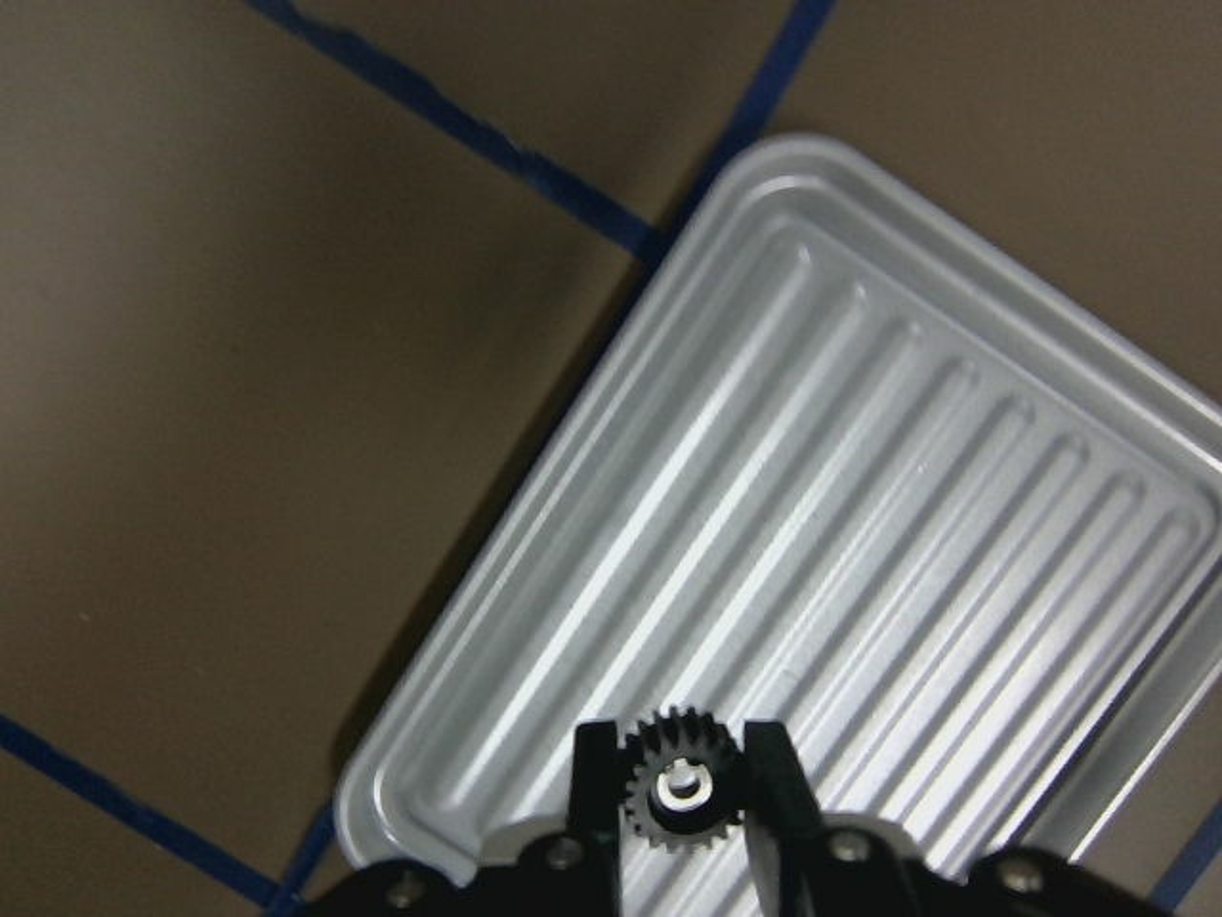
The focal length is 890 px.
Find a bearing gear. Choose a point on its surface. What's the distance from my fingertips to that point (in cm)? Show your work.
Where the fingertips would meet: at (680, 778), depth ≈ 16.0 cm
Bearing gear: at (680, 755), depth ≈ 14.2 cm
Forward = object depth − fingertip depth = 14.2 − 16.0 = -1.8 cm
Right of the fingertips ≈ -0.1 cm
Down from the fingertips ≈ -1.0 cm
Distance = √(forward² + right² + down²) = √((-1.8)² + (-0.1)² + (-1.0)²) = 2.1 cm
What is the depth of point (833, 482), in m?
0.27
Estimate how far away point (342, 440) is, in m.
0.28
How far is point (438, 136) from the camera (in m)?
0.26
